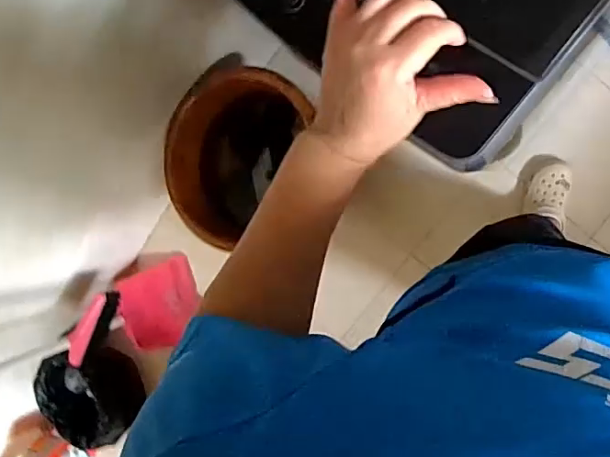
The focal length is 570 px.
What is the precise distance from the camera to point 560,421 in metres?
0.197

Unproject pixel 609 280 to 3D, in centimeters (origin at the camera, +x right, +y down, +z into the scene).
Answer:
(16.5, 3.2, 27.8)

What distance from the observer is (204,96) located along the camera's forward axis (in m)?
1.315

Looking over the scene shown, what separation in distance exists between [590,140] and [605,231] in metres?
0.219

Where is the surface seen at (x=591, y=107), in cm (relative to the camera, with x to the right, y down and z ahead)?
(64.5, -27.4, 114.4)

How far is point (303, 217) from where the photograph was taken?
1.268 feet

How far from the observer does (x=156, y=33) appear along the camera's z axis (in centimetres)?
107.0

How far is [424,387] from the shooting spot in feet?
0.741

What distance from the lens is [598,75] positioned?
113.4cm

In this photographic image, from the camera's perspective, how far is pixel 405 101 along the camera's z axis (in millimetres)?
350

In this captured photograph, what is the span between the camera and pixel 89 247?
1.398 meters

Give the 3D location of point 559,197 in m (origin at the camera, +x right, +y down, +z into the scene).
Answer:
(0.573, -0.066, 1.190)

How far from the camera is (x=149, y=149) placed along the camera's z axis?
53.95 inches
